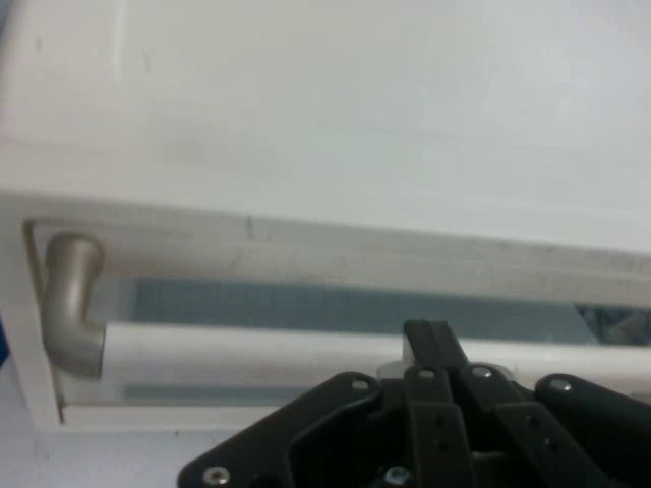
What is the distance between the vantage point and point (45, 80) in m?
0.244

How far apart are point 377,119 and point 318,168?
45 millimetres

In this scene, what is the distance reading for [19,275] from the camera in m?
0.252

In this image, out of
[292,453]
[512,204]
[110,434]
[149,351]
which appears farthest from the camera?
[110,434]

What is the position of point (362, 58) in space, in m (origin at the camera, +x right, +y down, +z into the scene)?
(0.018, -0.093, 0.308)

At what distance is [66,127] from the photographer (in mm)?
237

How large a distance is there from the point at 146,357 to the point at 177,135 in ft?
0.299

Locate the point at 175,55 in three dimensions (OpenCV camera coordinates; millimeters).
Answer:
(-66, -83, 273)

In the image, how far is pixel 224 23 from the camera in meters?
0.291

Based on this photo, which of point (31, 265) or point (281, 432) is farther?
point (31, 265)

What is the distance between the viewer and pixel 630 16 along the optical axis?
39.7 cm

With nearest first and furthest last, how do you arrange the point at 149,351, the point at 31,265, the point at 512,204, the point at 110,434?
the point at 149,351
the point at 31,265
the point at 512,204
the point at 110,434

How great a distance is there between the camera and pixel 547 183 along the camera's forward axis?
29.9 cm

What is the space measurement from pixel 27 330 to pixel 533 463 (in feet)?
0.840

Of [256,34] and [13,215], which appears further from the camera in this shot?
[256,34]

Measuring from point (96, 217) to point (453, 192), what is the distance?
0.152 meters

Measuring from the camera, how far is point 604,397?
0.433 feet

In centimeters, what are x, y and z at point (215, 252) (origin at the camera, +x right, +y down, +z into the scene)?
(-4.6, 0.4, 25.7)

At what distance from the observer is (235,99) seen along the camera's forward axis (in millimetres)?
271

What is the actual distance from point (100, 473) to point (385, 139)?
35.1cm

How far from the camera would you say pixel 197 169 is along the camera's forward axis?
246mm

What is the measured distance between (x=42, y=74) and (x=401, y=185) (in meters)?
0.153
